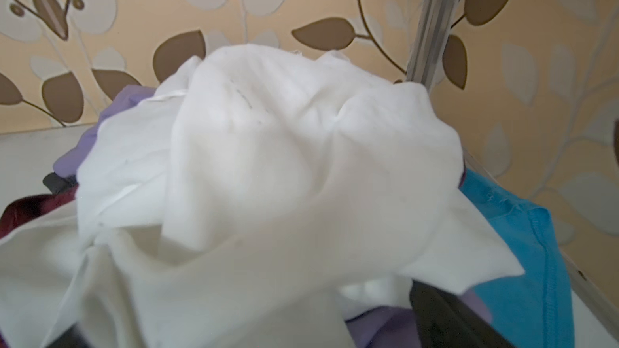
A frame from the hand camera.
what depth is the cloth located at (65, 164) at
Answer: 31.2 cm.
lateral offset of the cloth located at (65, 164) from the gripper fingers?
Answer: Left by 24.9 cm.
